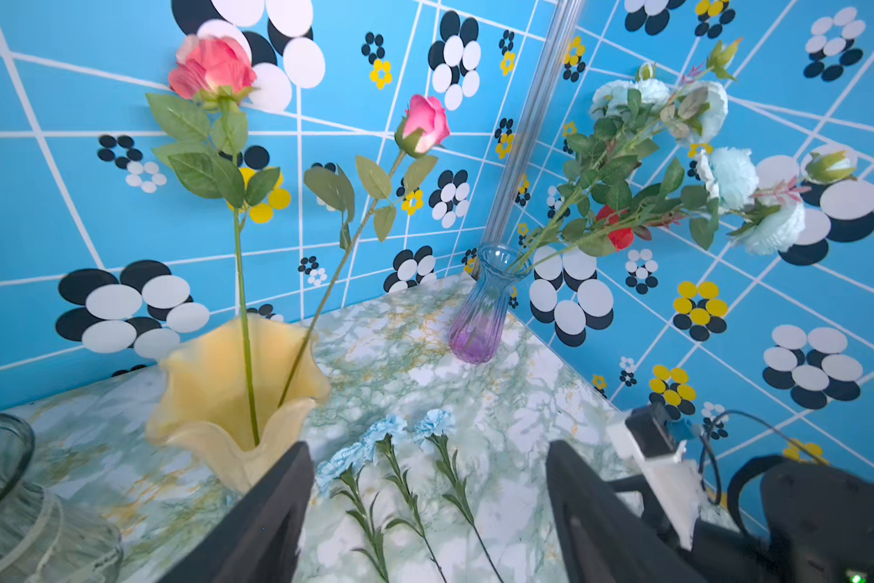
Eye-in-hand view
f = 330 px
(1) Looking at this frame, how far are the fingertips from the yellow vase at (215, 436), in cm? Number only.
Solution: 24.2
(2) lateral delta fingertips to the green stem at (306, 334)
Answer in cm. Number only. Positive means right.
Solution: -12.7
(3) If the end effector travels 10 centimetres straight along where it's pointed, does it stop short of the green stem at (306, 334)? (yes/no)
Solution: yes
